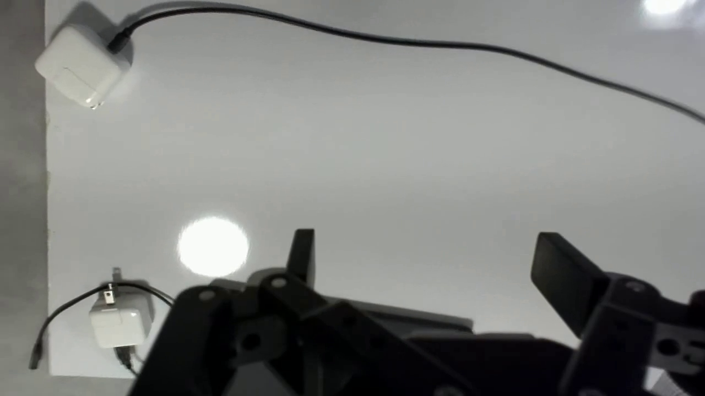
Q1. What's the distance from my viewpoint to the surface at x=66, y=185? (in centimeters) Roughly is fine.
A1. 34 cm

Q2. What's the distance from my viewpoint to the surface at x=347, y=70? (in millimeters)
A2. 345 mm

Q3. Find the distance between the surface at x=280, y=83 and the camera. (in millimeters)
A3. 340 mm

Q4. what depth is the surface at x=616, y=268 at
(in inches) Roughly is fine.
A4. 19 in

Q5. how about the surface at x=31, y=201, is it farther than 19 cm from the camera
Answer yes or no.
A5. yes

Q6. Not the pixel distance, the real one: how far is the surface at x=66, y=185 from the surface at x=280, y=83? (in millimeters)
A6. 202 mm

